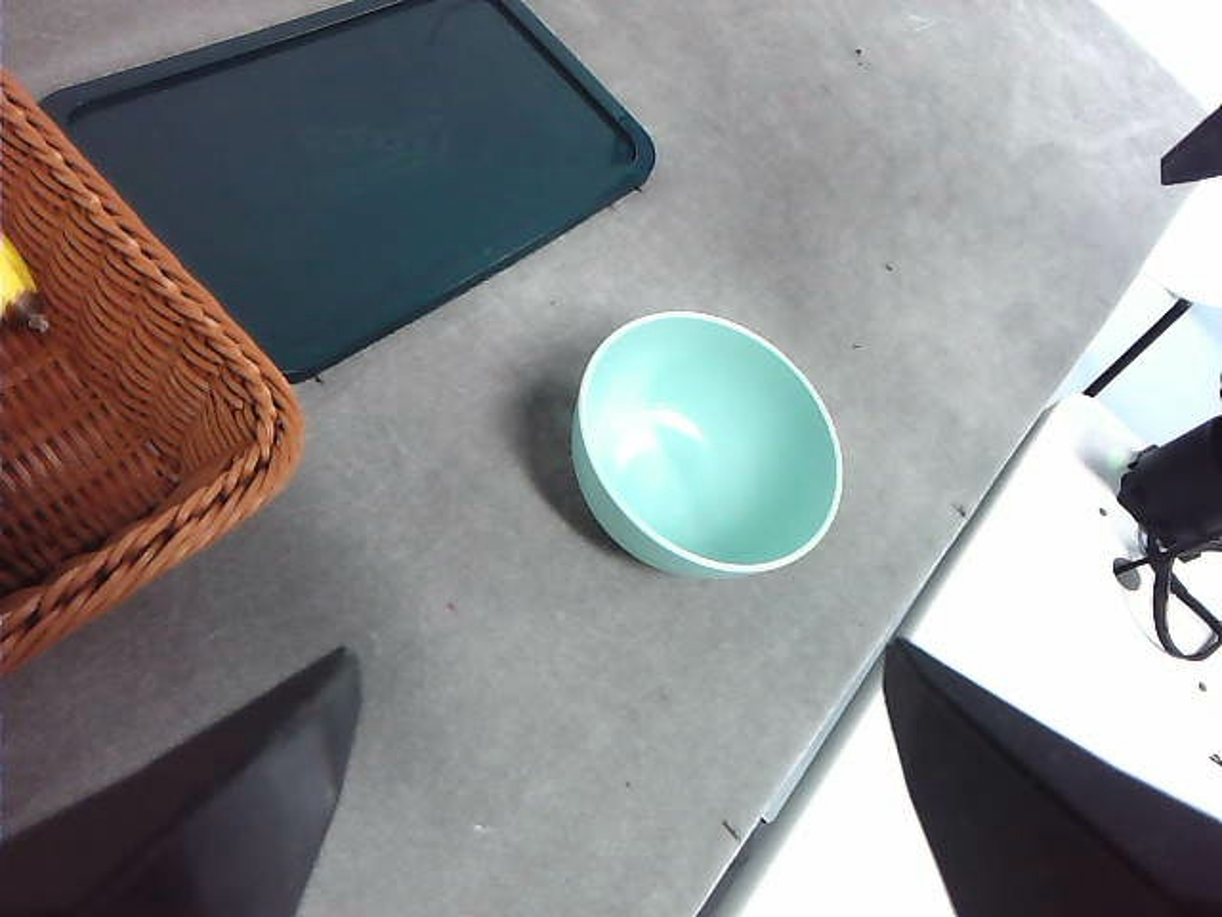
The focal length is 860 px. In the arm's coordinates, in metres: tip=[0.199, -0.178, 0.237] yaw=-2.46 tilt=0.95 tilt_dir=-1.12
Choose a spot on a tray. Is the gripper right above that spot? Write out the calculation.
Tray: at (365, 172)
Going straight down, the gripper lands at: (435, 862)
Error right in the image ≈ -0.069 m
Error up in the image ≈ 0.294 m
Image right, in the arm's axes = (cos(yaw), sin(yaw)) = (cos(-2.46), sin(-2.46)) = (-0.777, -0.630)
Image up, in the arm's axes = (-sin(yaw), cos(yaw)) = (0.630, -0.777)
Move = error right × image right + error up × image up = -0.069 × (-0.777, -0.630) + 0.294 × (0.630, -0.777) = (0.239, -0.185) m
Target = tip + move = (0.199, -0.178) + (0.239, -0.185) = (0.438, -0.363) m
Distance to move = √(0.239² + (-0.185)²) = 0.302 m
Lined up (within 0.02 m)? 0.302 ≥ 0.02, so no
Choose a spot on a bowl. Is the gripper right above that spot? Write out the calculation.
Bowl: at (707, 446)
Going straight down, the gripper lands at: (435, 862)
Error right in the image ≈ 0.108 m
Error up in the image ≈ 0.185 m
Image right, in the arm's axes = (cos(yaw), sin(yaw)) = (cos(-2.46), sin(-2.46)) = (-0.777, -0.630)
Image up, in the arm's axes = (-sin(yaw), cos(yaw)) = (0.630, -0.777)
Move = error right × image right + error up × image up = 0.108 × (-0.777, -0.630) + 0.185 × (0.630, -0.777) = (0.033, -0.212) m
Target = tip + move = (0.199, -0.178) + (0.033, -0.212) = (0.232, -0.390) m
Distance to move = √(0.033² + (-0.212)²) = 0.215 m
Lined up (within 0.02 m)? 0.215 ≥ 0.02, so no
